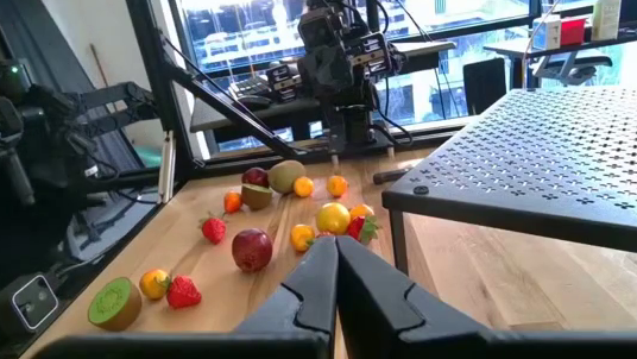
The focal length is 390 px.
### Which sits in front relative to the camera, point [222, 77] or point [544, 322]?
point [544, 322]

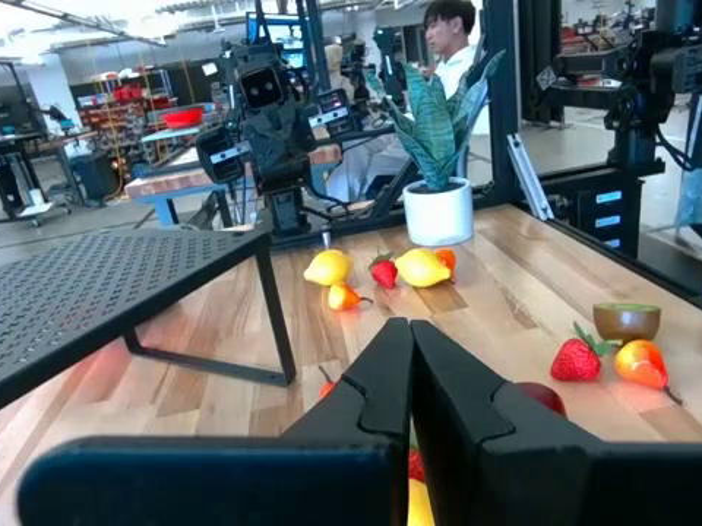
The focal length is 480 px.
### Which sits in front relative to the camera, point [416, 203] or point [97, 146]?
point [416, 203]

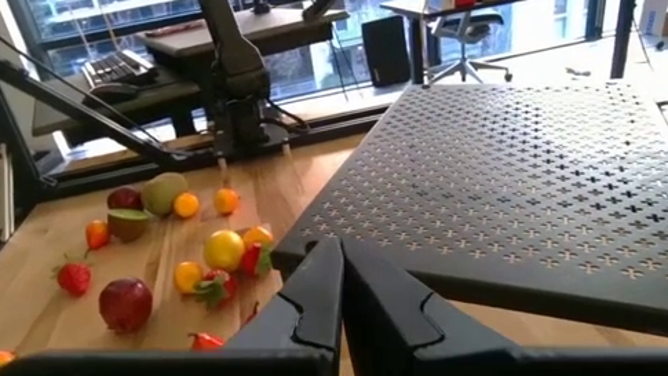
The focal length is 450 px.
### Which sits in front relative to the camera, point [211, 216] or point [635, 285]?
point [635, 285]

